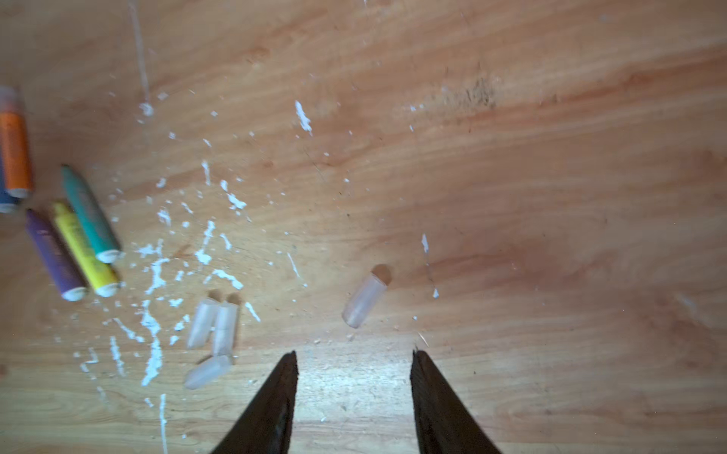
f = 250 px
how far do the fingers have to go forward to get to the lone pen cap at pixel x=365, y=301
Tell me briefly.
Approximately 7.4 cm.
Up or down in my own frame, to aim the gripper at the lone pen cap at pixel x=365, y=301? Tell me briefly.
You'd move down.
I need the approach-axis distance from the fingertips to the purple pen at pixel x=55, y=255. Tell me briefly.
Around 16.0 cm forward.
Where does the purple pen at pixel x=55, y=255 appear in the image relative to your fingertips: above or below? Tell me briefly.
In the image, the purple pen at pixel x=55, y=255 is above the fingertips.
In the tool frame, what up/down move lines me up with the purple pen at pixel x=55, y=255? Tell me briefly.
It's 6.2 cm down.
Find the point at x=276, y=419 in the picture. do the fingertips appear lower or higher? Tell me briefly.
The fingertips are higher in the picture.
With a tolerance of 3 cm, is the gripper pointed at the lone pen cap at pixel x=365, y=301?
no
